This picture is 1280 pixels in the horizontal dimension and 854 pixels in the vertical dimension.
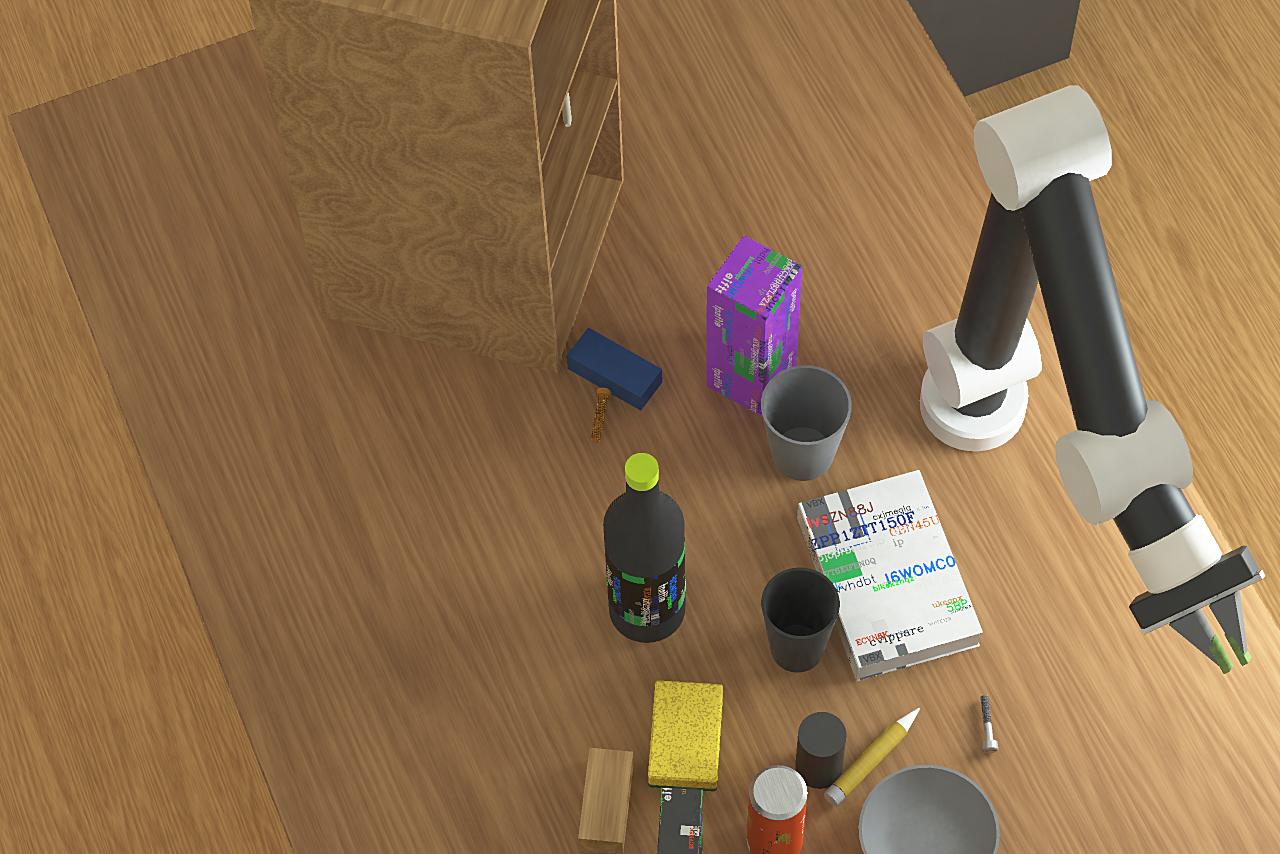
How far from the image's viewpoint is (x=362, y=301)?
2.88m

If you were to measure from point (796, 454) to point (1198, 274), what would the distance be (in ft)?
3.81

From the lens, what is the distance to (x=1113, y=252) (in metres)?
3.76

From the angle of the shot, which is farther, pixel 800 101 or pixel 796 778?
pixel 800 101

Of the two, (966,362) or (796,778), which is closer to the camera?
(796,778)

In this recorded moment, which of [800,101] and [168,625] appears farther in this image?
[168,625]

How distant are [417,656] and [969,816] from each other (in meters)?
0.56

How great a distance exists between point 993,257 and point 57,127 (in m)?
1.10

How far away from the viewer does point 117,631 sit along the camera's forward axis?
3.52 m

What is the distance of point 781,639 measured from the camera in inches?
104.58

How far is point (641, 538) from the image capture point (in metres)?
2.57

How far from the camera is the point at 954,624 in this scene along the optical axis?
272.2cm

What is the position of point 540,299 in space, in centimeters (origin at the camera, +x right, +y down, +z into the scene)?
(-9.9, -12.7, 277.6)

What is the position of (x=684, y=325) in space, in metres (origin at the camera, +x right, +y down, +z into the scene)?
(0.047, -0.106, 2.926)

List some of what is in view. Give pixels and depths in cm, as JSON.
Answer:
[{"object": "box", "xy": [751, 322], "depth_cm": 272.2}, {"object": "block", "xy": [614, 368], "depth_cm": 287.1}]

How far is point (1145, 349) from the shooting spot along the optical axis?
368.7cm

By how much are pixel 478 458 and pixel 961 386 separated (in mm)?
499

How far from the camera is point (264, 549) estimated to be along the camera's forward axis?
281.1cm
